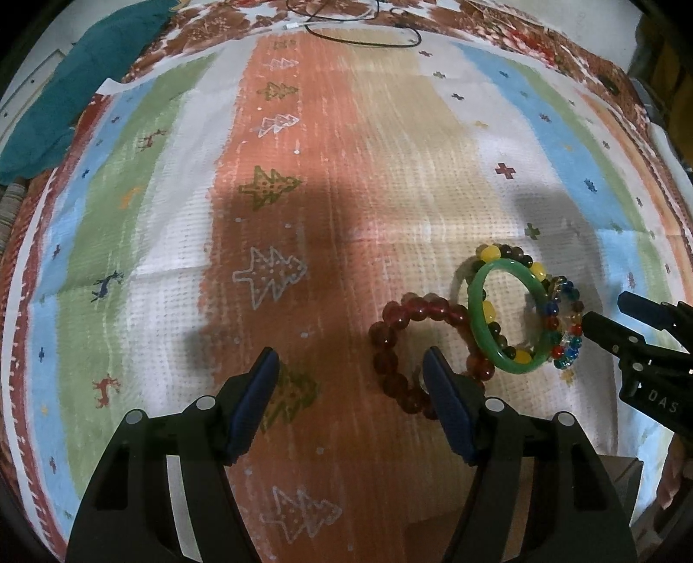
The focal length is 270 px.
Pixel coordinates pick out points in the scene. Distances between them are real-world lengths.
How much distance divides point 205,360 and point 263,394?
5.9 centimetres

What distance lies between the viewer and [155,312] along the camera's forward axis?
0.441ft

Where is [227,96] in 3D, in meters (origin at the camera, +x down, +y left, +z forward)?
(-0.199, 0.130, 0.205)

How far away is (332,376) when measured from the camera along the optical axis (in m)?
0.131

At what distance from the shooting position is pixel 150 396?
11.8 cm

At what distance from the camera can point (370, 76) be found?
0.221m

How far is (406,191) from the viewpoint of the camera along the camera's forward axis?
0.172 m

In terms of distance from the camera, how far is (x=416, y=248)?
15.8 centimetres

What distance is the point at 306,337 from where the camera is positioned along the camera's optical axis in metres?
0.137

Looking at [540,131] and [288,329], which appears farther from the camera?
[540,131]

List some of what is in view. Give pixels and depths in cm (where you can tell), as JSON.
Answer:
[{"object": "multicoloured bead bracelet", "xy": [568, 341]}, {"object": "dark red bead bracelet", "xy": [390, 346]}, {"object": "teal cloth", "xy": [65, 87]}, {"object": "striped cloth", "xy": [346, 195], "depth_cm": 16.8}, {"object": "green bangle", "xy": [476, 302]}, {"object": "black cable", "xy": [364, 43]}]

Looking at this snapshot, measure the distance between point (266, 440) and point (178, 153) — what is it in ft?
0.768

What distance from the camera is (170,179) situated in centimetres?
16.9

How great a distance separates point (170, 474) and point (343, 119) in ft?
0.948

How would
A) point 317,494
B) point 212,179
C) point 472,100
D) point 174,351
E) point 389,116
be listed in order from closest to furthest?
point 317,494, point 174,351, point 212,179, point 389,116, point 472,100

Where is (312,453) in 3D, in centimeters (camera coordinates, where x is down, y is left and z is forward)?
(8.5, 2.0, 11.5)

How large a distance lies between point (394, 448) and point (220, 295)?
128 mm
